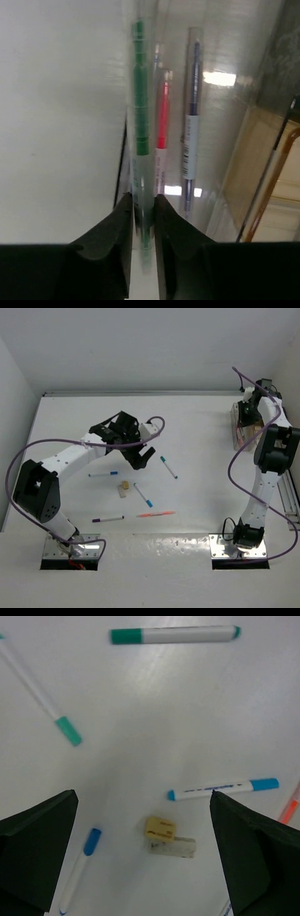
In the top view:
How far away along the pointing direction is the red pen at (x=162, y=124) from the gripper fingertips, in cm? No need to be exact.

6 centimetres

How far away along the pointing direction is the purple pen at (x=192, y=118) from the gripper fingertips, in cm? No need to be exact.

6 centimetres

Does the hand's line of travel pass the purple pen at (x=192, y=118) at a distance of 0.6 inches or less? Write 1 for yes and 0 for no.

0

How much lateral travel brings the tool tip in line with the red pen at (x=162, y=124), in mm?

13 millimetres to the right

